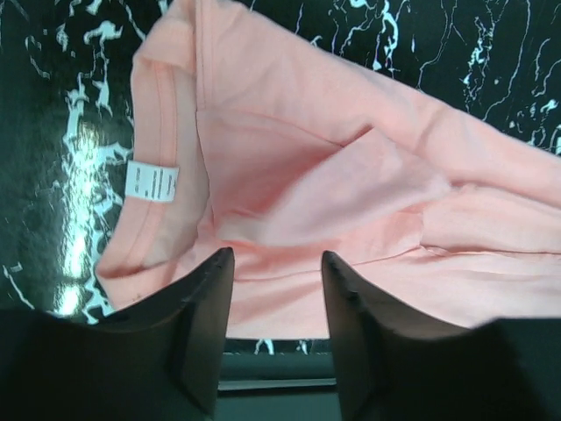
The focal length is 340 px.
- Looking down the gripper's axis, how far ahead of the tips is the white label at (151, 183) (mm)? Digits only.
= 86
- How far must the jaws travel forward to reach the level of the light pink t-shirt at (307, 153) (mm)? Digits only.
= 130
- Which direction and how far sideways to align the fingertips with the white label at (151, 183) (mm)?
= left 89
- So if I just push forward from here, do I pass within 40 mm of the light pink t-shirt at (307, 153)? Return a boolean.
= false
